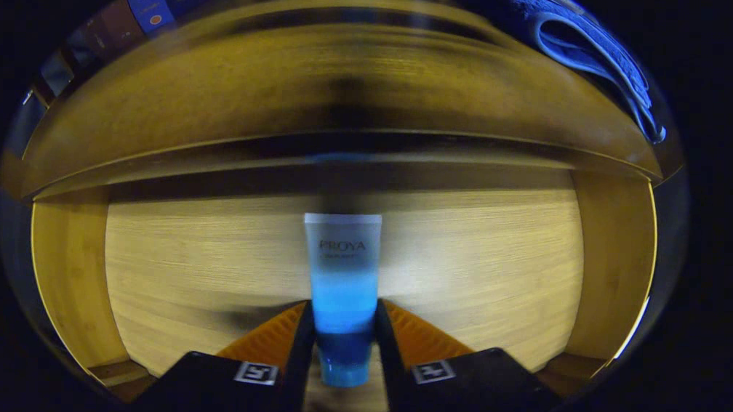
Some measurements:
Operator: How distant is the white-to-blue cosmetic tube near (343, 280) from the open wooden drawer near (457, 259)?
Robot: The open wooden drawer near (457, 259) and the white-to-blue cosmetic tube near (343, 280) are 7.8 cm apart.
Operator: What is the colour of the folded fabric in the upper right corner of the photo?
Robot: The folded fabric is blue.
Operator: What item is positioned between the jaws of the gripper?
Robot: A PROYA cosmetic tube
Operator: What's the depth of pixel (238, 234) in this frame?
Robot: In this image, the depth of pixel (238, 234) is roughly 13.2 cm.
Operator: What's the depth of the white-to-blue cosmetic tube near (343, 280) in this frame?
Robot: The range from the camera to the white-to-blue cosmetic tube near (343, 280) is 11.2 cm.
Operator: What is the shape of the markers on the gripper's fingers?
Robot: The markers are square.
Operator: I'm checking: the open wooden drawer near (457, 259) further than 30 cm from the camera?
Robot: No.
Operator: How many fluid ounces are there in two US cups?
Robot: There are 16 US fluid ounces in two US cups.
